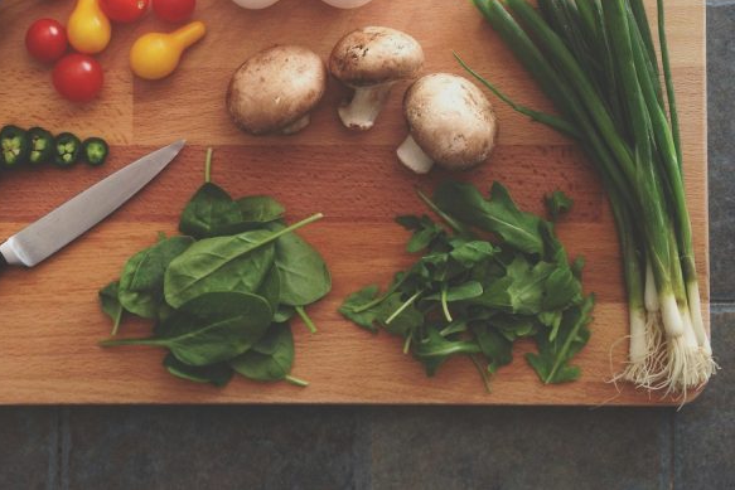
the leafy green pile at 483,287 how wide
(in cm)

Probably around 11.7 cm.

Before I do anything, I need to know how wide the white mushroom at 372,69 is. (in cm)

Somewhere near 3.9 cm.

How far is the green onion at 619,142 from where the picture was taken? (in cm)

60.2 cm or so.

Give the depth of the paring knife relative to the camera. (in cm)

That's 61.3 cm.

